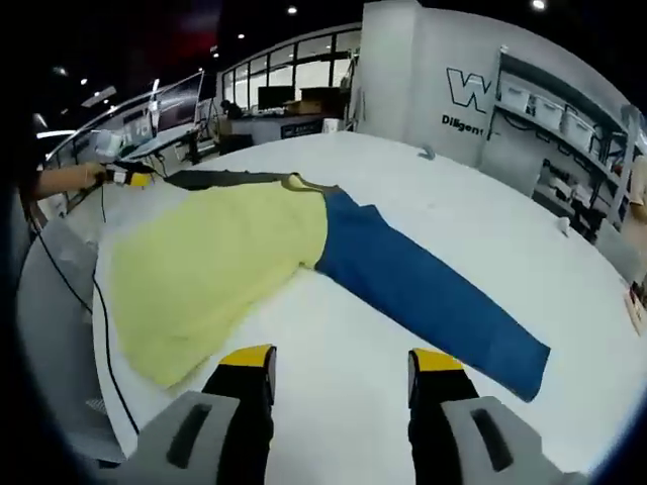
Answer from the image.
1. From the camera, how far is the point at (332, 414)? Roughly is fine.
13 cm
2. From the camera, how far is the point at (372, 273)? Roughly is fine.
24 cm
3. From the camera, how far is the point at (224, 336)? Roughly is fine.
17 cm
4. From the camera, how far is the point at (320, 91)? Roughly is fine.
287 cm
